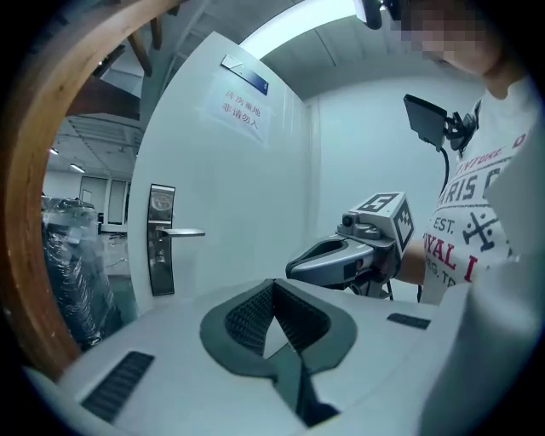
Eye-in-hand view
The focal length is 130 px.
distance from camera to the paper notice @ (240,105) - 46cm
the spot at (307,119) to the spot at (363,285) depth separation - 71cm
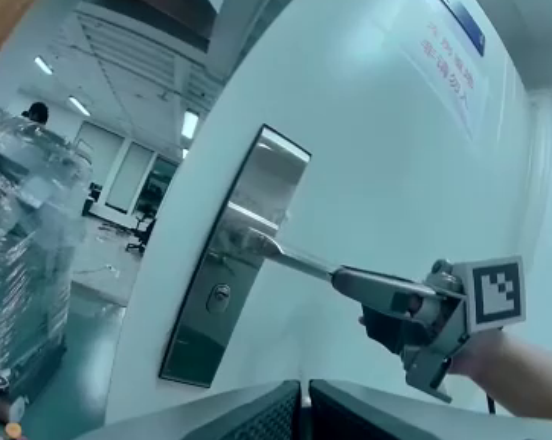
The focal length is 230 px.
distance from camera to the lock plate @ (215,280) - 26cm
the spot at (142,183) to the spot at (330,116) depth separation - 414cm
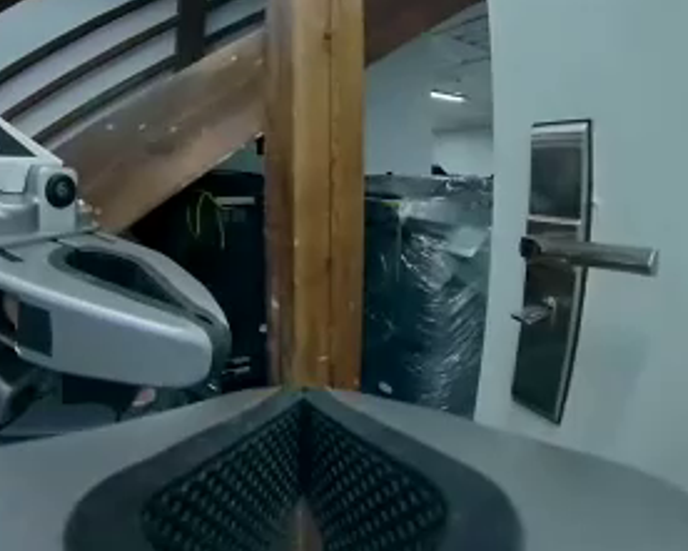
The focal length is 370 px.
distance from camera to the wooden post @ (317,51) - 62cm
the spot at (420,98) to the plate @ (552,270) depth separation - 240cm
